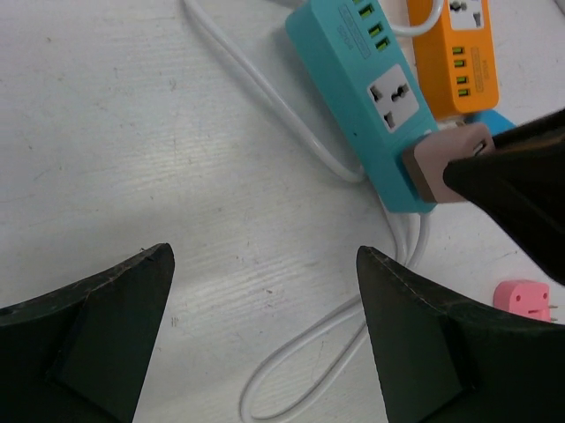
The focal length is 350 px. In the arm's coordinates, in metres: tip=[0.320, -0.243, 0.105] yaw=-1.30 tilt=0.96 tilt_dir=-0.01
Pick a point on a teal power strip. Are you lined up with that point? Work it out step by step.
Teal power strip: pixel (344, 40)
Where the gripper would land if lowered straight down: (219, 242)
Offset right in the image: about 0.061 m
Offset up in the image: about 0.122 m
Image right, in the arm's axes = (cos(yaw), sin(yaw)) = (cos(-1.30), sin(-1.30)) = (0.267, -0.964)
Image up, in the arm's axes = (-sin(yaw), cos(yaw)) = (0.964, 0.267)
Move = offset right * image right + offset up * image up = 0.061 * (0.267, -0.964) + 0.122 * (0.964, 0.267) = (0.134, -0.026) m
Goal = tip + move = (0.320, -0.243) + (0.134, -0.026) = (0.454, -0.269) m
Distance to move = sqrt(0.134^2 + (-0.026)^2) = 0.136 m
Lined up (within 0.02 m)? 0.136 >= 0.02, so no
